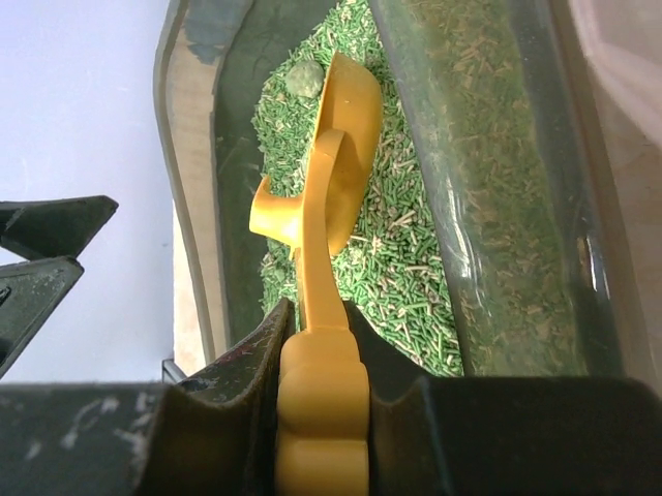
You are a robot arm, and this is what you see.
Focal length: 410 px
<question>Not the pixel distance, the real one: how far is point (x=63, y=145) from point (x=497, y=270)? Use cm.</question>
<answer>72.3 cm.</answer>
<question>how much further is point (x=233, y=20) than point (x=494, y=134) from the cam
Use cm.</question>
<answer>16.5 cm.</answer>
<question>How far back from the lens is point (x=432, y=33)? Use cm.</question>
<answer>9.9 cm.</answer>
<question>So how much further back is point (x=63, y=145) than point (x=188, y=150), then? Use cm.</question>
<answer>34.5 cm.</answer>
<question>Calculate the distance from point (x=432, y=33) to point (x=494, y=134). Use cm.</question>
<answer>3.0 cm.</answer>
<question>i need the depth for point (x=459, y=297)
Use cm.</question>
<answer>9.8 cm.</answer>
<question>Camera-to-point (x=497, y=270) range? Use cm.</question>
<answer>9.4 cm.</answer>
